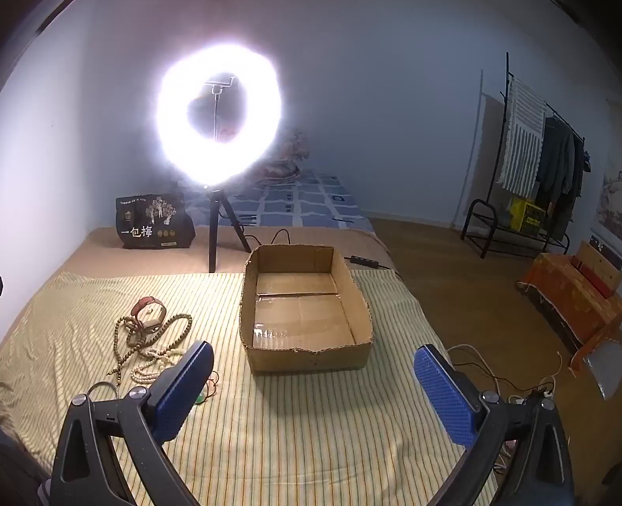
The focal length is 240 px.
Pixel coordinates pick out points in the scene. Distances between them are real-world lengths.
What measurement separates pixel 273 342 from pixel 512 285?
1663mm

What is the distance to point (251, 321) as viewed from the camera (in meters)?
0.35

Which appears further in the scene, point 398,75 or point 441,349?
point 398,75

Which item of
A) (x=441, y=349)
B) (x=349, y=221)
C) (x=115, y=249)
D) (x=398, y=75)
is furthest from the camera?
(x=398, y=75)

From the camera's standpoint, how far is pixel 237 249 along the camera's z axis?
60.8cm

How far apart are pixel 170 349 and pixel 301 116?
168.0 cm

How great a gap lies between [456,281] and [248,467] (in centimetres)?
136.5

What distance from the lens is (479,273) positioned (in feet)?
4.28

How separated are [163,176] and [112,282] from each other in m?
0.92

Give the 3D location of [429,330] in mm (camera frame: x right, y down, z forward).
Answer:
(226, 144, 403)

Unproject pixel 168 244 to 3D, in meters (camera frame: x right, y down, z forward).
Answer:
(-0.386, -0.030, 0.575)

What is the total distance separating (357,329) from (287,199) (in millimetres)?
812

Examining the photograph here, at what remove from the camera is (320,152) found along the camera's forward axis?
168.2 cm

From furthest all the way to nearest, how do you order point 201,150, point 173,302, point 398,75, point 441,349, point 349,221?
point 398,75
point 349,221
point 201,150
point 173,302
point 441,349

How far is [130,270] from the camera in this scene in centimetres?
47.3

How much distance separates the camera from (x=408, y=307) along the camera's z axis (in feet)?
1.46

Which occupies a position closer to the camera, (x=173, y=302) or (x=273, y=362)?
(x=273, y=362)

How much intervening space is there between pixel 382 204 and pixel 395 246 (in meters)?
0.52

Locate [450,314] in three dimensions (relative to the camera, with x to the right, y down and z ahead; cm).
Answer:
(64.4, 27.0, 95.6)

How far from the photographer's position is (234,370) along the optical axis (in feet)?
0.97

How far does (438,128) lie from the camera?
62.12 inches

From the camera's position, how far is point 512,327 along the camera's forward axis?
85.6 centimetres

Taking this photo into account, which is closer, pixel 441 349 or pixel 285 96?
pixel 441 349
